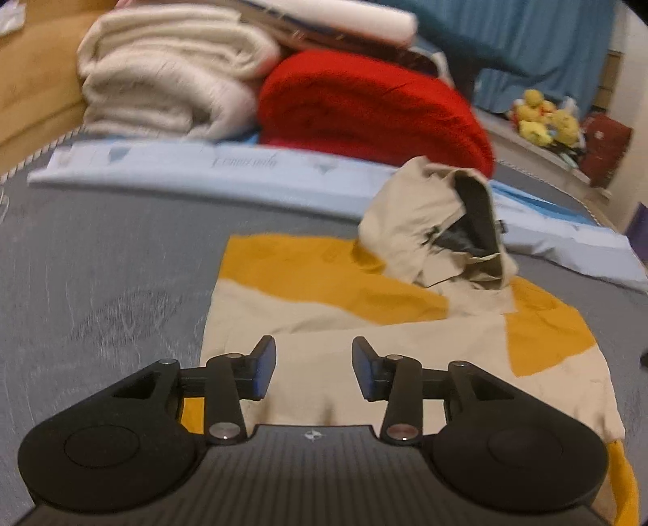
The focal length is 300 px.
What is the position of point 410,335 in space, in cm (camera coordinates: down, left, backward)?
(7.4, -10.4, -31.5)

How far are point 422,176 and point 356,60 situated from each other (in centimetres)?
31.3

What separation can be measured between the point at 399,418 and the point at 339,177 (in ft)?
1.77

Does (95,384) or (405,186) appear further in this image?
(405,186)

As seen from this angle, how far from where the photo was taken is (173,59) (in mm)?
517

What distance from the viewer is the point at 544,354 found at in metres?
0.31

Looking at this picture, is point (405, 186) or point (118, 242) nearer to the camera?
point (118, 242)

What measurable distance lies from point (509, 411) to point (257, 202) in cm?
47.8

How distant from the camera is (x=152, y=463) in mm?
44

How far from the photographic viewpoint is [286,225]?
1.520 feet

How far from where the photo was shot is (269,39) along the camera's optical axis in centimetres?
55.4

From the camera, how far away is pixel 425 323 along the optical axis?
32.5 cm

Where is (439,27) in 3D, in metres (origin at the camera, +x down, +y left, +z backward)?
(-0.657, -0.333, -0.563)

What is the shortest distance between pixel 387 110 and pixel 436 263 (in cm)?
35.0

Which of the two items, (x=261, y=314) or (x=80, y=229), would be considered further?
(x=80, y=229)

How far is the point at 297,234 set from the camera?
449 mm

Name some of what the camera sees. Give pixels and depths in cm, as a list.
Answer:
- red blanket (372, 109): 54.9 cm
- grey quilted bed (101, 283): 31.4 cm
- light blue sheet (202, 170): 50.8 cm

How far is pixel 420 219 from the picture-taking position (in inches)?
16.16
